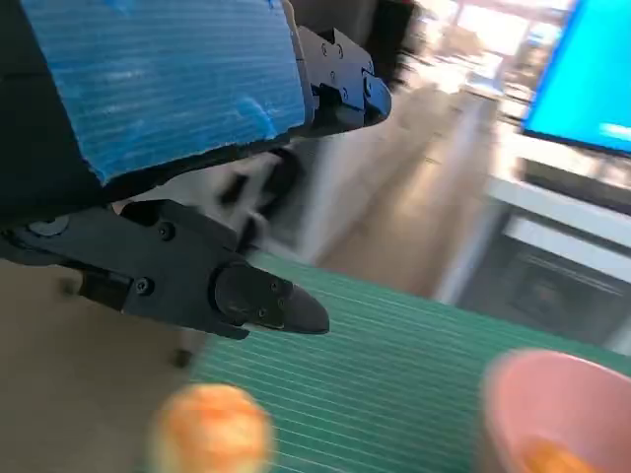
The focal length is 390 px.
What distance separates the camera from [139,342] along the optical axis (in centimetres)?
121.2

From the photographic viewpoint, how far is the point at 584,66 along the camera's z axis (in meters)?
0.781

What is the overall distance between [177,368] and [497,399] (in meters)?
1.088

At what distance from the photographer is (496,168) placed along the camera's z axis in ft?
3.060

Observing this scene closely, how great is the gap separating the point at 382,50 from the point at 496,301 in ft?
2.883

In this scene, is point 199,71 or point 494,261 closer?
point 199,71

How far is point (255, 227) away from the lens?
108.0 cm

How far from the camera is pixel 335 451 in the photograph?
0.299m

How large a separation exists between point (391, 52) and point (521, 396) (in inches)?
48.46

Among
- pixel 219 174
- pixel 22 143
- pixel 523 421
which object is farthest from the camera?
pixel 219 174

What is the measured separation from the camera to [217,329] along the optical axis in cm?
9.4

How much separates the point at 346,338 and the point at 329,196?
0.864 meters

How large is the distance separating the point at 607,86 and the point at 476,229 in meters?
0.433

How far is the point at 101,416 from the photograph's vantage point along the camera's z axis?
99.9 centimetres

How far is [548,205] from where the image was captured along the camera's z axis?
35.23 inches

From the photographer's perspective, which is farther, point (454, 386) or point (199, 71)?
point (454, 386)

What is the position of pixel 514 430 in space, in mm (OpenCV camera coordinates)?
(162, 155, 311)

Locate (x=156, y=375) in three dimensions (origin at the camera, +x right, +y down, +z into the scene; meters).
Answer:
(-0.466, 0.404, 1.132)

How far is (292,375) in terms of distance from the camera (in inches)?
13.81

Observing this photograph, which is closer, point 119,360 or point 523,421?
point 523,421

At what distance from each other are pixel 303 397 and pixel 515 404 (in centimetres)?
17.3

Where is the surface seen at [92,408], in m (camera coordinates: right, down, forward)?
(-0.586, 0.447, 1.010)

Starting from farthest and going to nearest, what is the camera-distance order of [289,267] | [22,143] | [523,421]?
[289,267] → [523,421] → [22,143]
